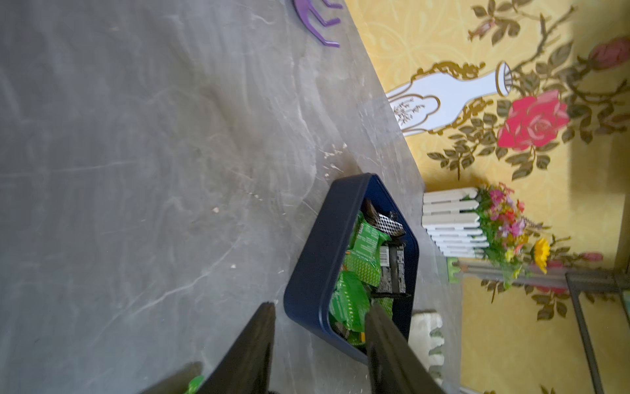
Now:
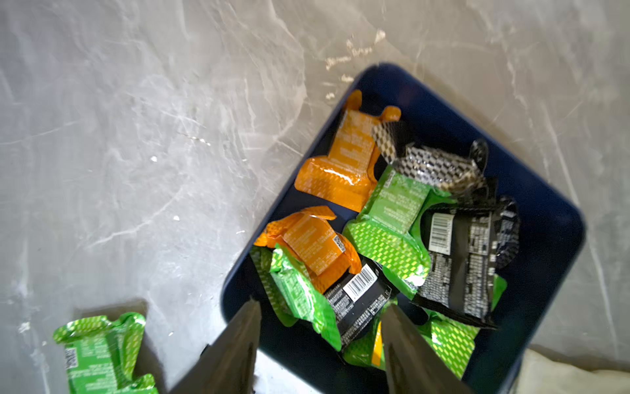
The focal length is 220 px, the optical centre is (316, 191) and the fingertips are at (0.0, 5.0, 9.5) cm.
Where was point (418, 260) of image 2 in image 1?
[376, 272]
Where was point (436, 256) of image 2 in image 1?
[383, 268]
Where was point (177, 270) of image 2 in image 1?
[232, 318]
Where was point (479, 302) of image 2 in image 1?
[404, 285]
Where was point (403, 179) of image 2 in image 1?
[367, 228]
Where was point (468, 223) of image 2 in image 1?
[395, 249]
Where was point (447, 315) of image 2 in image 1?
[391, 296]
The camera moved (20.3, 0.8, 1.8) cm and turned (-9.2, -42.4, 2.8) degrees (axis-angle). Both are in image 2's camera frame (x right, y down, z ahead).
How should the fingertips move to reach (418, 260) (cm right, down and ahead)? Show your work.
Match in image 1: (376, 272)
Lens distortion: small
With the camera's turn undone = (376, 272) rotated by (9.2, 42.4, -2.8) degrees = (654, 267)
Shift in x = 654 - 418 = 236 px
Pixels from centre = 654 - 316 = 338 px
Depth = (focal length · move right - pixels from centre · move ahead) / shift = (220 · 20.3 - 338 · 1.8) / 236 = (4466 - 608.4) / 236 = 3857.6 / 236 = 16.3 cm
Right of the camera ≈ 7.6 cm
Down from the camera ≈ 4.8 cm
From the fingertips = (right, down, depth) - fingertips = (7.6, 4.8, 16.3) - (0.0, 5.0, 9.5) = (7.6, -0.2, 6.8) cm
Between the fingers? no
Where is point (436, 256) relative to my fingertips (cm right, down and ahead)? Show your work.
Match in image 1: (383, 268)
Lens distortion: small
With the camera's turn undone = (383, 268) rotated by (9.2, 42.4, -2.8) degrees = (676, 263)
Shift in x = 676 - 436 = 240 px
Pixels from centre = 676 - 316 = 360 px
Depth = (focal length · move right - pixels from centre · move ahead) / shift = (220 · 20.3 - 360 · 1.8) / 240 = (4466 - 648) / 240 = 3818 / 240 = 15.9 cm
Right of the camera ≈ 8.7 cm
Down from the camera ≈ 4.4 cm
From the fingertips = (right, down, depth) - fingertips = (8.7, 4.4, 15.9) - (0.0, 5.0, 9.5) = (8.7, -0.6, 6.4) cm
Between the fingers? no
